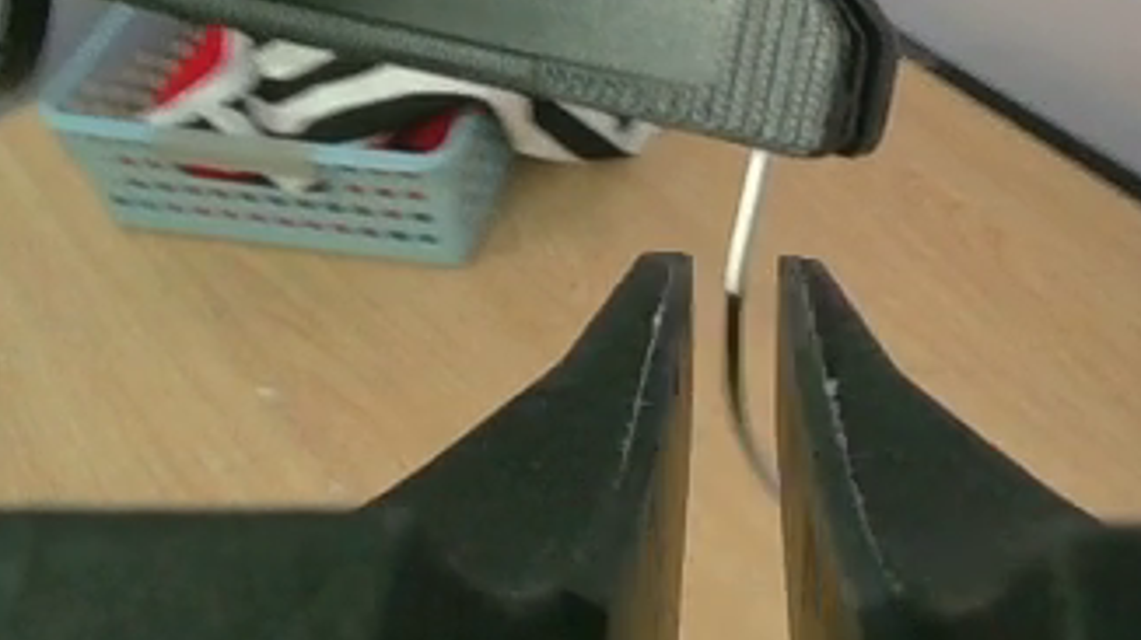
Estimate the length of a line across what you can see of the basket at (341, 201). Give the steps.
Actual size ≈ 22.1 cm
Edges: (48, 91), (487, 224)
Apparent size = √((487 - 48)² + (224 - 91)²) = 459 px
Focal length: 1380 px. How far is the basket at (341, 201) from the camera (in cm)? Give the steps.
Distance from the camera = focal length · actual size / apparent size = 1380 · 22.1 / 459 = 66.4 cm
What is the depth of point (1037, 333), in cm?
63.9
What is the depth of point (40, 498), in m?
0.58
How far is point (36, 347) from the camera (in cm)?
64.9
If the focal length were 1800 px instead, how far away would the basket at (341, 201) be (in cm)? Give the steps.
Distance from the camera = focal length · actual size / apparent size = 1800 · 22.1 / 459 = 86.7 cm
